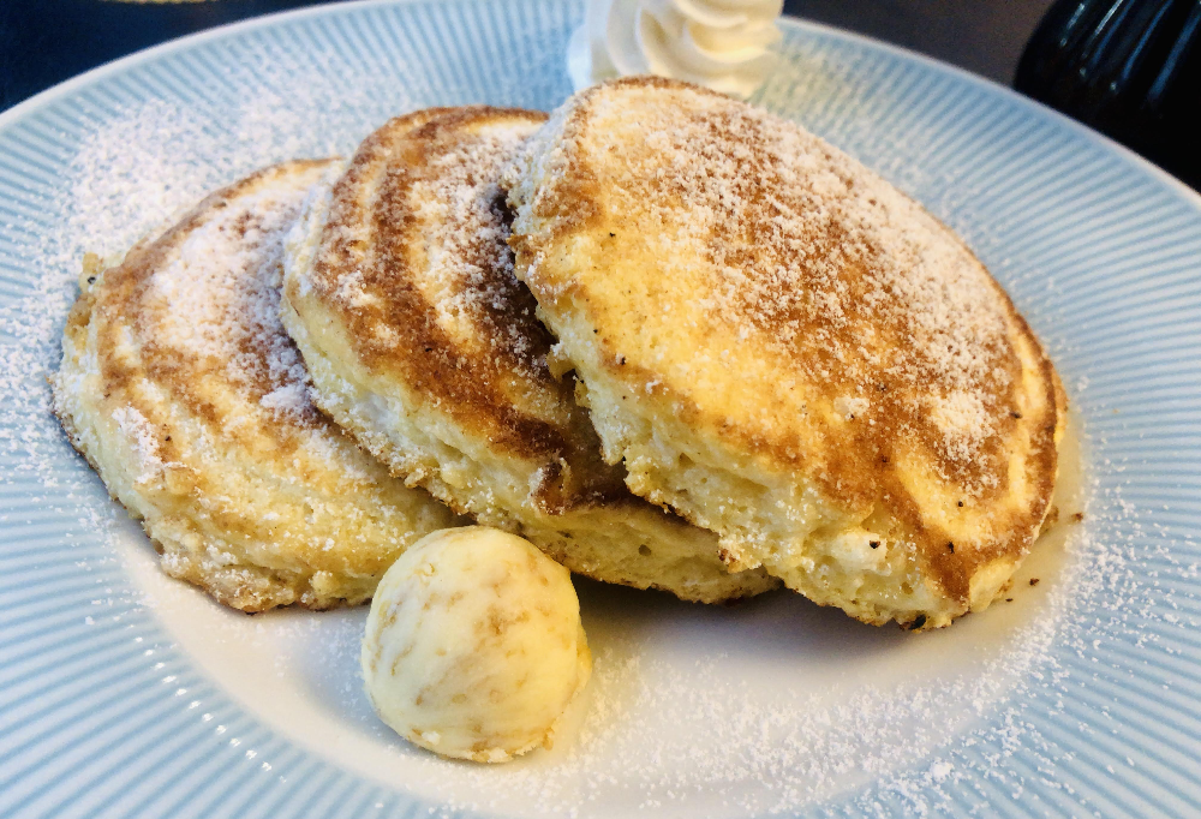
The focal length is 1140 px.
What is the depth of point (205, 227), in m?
0.233
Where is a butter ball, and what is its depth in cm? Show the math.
Location: (474, 644)
Edge pixels: (470, 526), (482, 761)
Apparent span = √((482 − 470)² + (761 − 526)²) = 235 px
Actual span ≈ 3.8 cm
Distance from the camera = focal length × actual span ÷ apparent span = 1140 × 3.8 ÷ 235 = 18.4 cm
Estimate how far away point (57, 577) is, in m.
0.189
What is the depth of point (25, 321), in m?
0.224
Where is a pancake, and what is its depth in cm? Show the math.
Location: (788, 347)
Edge pixels: (548, 126), (1014, 568)
Apparent span = √((1014 − 548)² + (568 − 126)²) = 642 px
Actual span ≈ 11.0 cm
Distance from the camera = focal length × actual span ÷ apparent span = 1140 × 11.0 ÷ 642 = 19.5 cm
